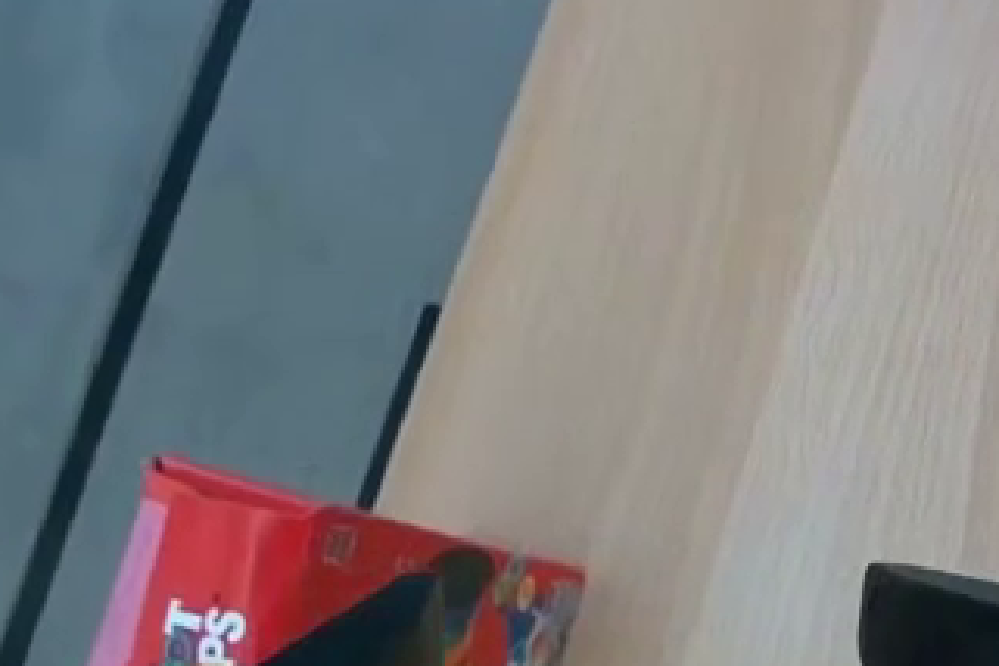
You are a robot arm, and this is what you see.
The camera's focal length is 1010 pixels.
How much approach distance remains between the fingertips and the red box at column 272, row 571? 0.059 meters or so.
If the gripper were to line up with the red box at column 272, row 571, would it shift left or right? Left, that's it.
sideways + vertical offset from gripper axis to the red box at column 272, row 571 It's 0.059 meters left and 0.025 meters down in the gripper's frame.
